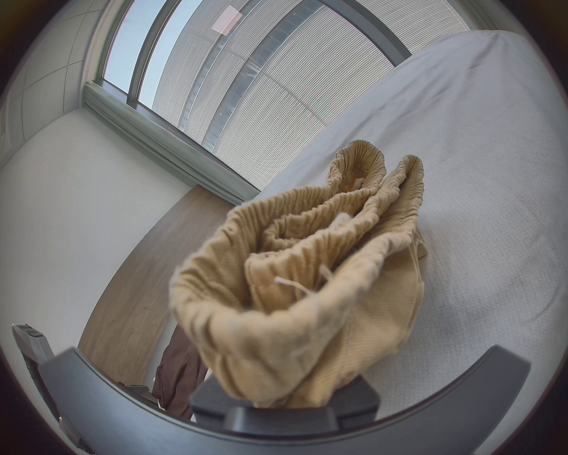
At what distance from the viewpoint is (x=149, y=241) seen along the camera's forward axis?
76.5 centimetres

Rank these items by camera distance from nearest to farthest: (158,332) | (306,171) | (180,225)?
(306,171) < (158,332) < (180,225)

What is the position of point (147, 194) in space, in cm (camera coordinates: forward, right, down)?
(93.7, -105.7, -26.1)

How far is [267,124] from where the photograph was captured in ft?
3.045

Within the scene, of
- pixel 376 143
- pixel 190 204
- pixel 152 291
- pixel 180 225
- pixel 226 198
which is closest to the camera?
pixel 376 143

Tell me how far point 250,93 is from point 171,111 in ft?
2.450

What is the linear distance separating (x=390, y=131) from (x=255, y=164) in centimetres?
106.1

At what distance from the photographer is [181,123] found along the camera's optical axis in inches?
38.50

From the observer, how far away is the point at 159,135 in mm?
875

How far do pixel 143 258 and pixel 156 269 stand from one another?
109 mm

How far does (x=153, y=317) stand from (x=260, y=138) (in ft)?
4.236

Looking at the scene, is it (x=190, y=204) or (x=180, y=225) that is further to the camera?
(x=190, y=204)

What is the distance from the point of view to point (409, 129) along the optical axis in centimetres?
16.6

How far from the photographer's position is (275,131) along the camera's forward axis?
951 millimetres

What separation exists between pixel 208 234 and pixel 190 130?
2.886 feet

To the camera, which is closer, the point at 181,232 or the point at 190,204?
the point at 181,232

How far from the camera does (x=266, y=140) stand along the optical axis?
100.1 cm

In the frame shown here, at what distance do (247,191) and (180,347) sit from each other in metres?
1.096

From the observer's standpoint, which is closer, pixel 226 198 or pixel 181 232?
pixel 181 232

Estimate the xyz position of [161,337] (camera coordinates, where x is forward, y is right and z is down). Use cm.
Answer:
(55.6, -63.7, 57.0)

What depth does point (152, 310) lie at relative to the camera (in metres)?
0.599

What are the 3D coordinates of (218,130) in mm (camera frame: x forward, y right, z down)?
(997, -493, -736)

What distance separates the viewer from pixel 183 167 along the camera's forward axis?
1.064m
